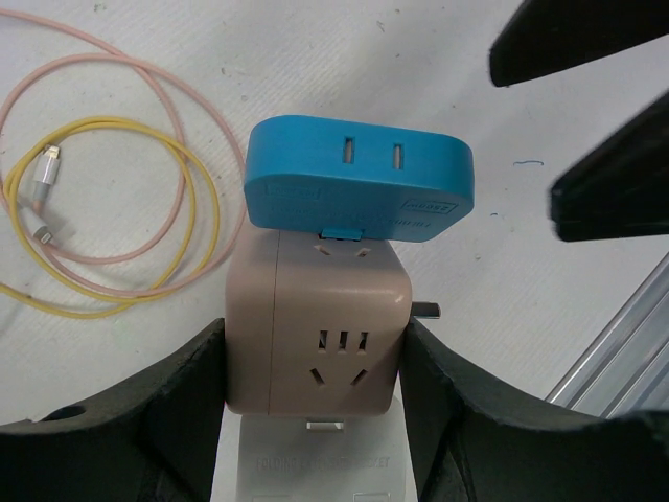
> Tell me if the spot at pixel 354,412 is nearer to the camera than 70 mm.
No.
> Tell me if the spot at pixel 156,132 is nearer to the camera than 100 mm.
No.
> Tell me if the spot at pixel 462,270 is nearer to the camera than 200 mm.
No.
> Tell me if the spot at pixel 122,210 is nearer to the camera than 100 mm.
No.
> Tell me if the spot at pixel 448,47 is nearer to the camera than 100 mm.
No.
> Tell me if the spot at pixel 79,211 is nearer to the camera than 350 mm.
Yes.
